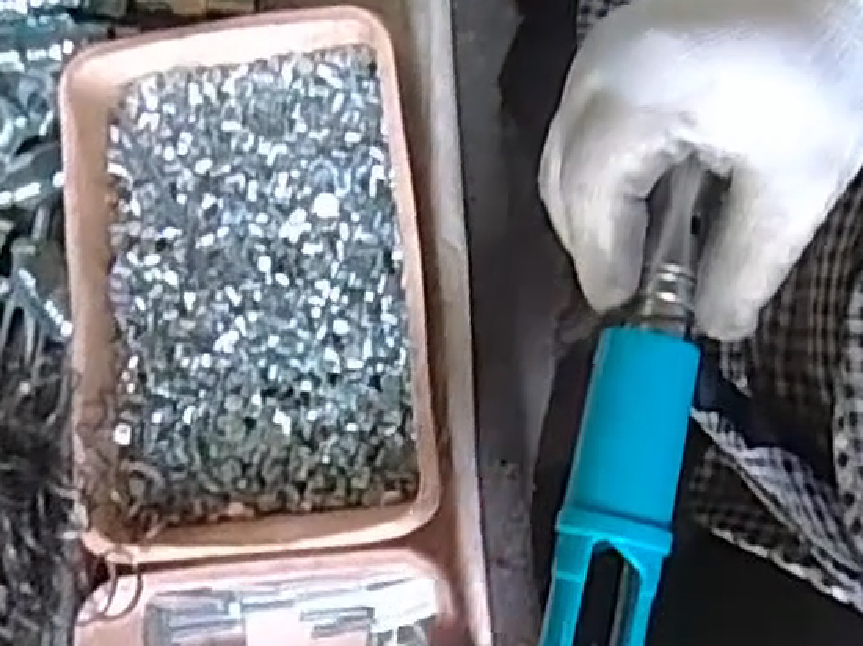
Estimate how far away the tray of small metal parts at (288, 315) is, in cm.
43.1
